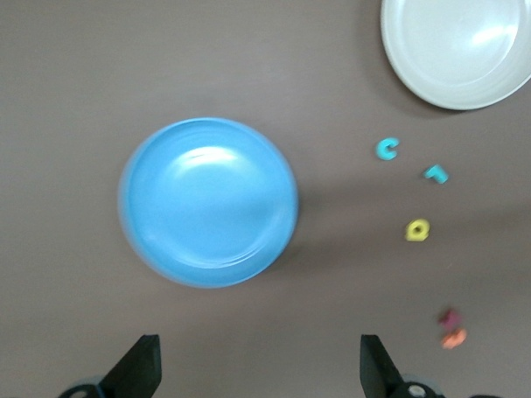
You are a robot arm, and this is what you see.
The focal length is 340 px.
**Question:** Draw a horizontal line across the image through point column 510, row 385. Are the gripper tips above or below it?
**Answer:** above

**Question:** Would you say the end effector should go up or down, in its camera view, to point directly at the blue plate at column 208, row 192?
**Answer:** up

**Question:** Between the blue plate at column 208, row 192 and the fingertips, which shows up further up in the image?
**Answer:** the blue plate at column 208, row 192

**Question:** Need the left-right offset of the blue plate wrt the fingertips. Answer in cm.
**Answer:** 7.7 cm left

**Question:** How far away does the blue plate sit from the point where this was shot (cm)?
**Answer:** 39.9 cm

